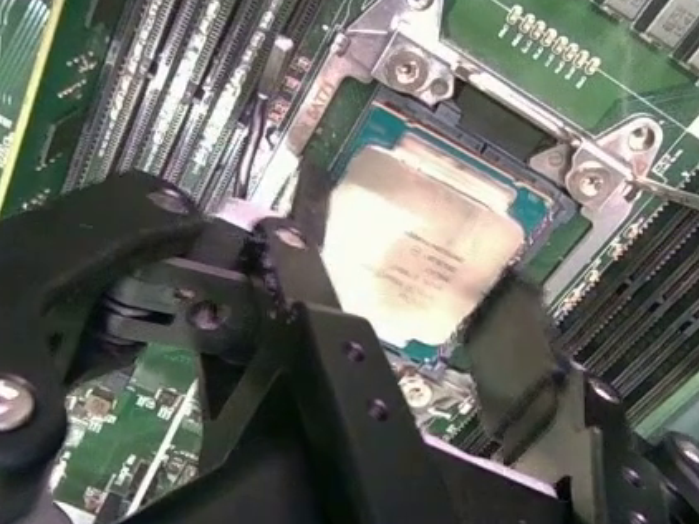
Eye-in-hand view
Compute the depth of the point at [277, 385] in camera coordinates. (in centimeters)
~9.4cm
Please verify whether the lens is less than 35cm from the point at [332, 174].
Yes
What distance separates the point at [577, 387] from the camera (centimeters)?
~11.5cm
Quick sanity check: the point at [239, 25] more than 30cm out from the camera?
No
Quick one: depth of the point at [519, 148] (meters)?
~0.143m
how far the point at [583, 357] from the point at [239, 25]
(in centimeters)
~11.6cm
